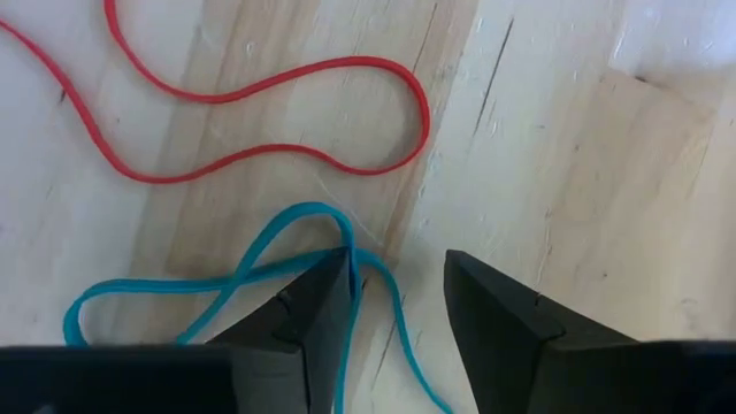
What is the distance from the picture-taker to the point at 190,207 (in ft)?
0.34

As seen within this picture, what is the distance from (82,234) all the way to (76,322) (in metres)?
0.02

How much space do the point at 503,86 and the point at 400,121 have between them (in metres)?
0.03

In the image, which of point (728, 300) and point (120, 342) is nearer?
point (120, 342)

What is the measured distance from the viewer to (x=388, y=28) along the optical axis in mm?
108

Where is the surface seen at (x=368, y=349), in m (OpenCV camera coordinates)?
(0.001, 0.043, 0.113)

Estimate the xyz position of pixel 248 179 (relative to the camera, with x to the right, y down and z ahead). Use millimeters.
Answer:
(-33, -7, 104)

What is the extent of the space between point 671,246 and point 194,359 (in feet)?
0.49

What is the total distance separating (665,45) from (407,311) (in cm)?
11.8

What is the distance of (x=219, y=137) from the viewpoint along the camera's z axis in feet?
0.34

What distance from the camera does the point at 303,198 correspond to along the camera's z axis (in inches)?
4.16

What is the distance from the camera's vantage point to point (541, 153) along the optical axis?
4.59 inches

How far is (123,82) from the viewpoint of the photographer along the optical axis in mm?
100

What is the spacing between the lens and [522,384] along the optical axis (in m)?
0.07

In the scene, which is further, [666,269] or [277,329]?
[666,269]

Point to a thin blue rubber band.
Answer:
(230, 282)

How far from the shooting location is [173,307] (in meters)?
0.10

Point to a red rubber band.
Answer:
[273,148]
